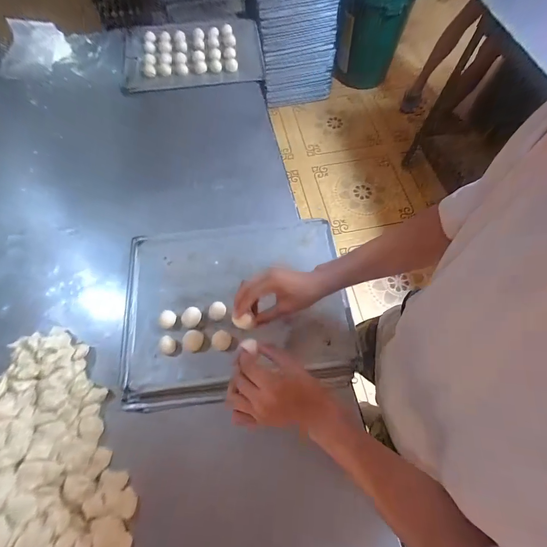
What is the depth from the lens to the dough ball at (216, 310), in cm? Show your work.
Edge pixels: (217, 301), (217, 321)
Actual size parallel to the image plane ≈ 4.1 cm
Size in the image = 321 − 301 = 20 px
Focal length ≈ 290 px
Depth = focal length × actual size ÷ size in the image = 290 × 4.1 ÷ 20 = 59.5 cm
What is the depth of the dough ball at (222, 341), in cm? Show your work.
Edge pixels: (210, 340), (232, 340)
Actual size parallel to the image plane ≈ 4.1 cm
Size in the image = 232 − 210 = 22 px
Depth = focal length × actual size ÷ size in the image = 290 × 4.1 ÷ 22 = 54.0 cm
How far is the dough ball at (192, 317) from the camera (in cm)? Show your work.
Edge pixels: (191, 306), (191, 328)
Actual size parallel to the image plane ≈ 4.6 cm
Size in the image = 328 − 306 = 22 px
Depth = focal length × actual size ÷ size in the image = 290 × 4.6 ÷ 22 = 60.6 cm
